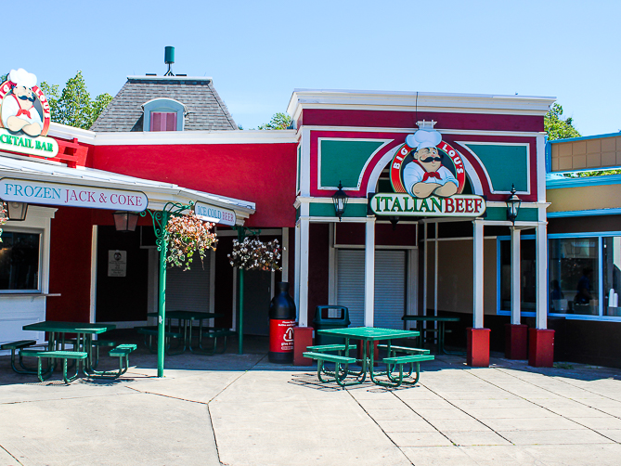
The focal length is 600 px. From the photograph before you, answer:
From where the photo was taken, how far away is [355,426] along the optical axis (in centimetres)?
651

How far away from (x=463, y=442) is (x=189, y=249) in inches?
190

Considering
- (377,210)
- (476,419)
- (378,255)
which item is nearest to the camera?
(476,419)

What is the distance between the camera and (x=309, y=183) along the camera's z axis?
10.8 m

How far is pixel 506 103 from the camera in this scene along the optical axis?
36.4 ft

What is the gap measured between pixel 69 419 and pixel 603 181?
988 cm

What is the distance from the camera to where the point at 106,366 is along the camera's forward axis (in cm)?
976

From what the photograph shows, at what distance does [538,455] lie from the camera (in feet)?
18.4

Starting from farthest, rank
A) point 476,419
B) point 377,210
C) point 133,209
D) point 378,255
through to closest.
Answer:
point 378,255 → point 377,210 → point 133,209 → point 476,419

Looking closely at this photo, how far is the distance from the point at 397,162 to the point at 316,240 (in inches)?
150

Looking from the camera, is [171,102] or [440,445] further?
[171,102]

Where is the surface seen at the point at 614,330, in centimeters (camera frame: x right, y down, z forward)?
(560, 180, 1098)

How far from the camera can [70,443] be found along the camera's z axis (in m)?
5.62

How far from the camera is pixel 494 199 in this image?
36.3 feet

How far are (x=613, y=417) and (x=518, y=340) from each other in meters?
4.17

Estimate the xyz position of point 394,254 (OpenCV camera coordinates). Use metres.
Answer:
(2.04, 0.53, 14.40)

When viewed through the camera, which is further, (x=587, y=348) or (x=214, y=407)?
(x=587, y=348)

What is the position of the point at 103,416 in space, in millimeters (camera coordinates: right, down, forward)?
(-2296, 2033, 6597)

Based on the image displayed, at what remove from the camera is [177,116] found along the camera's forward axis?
54.1 feet

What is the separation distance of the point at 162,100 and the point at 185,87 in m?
1.86

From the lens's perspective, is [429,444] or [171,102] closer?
[429,444]

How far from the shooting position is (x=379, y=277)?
14.3 metres

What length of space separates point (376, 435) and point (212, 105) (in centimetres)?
1329
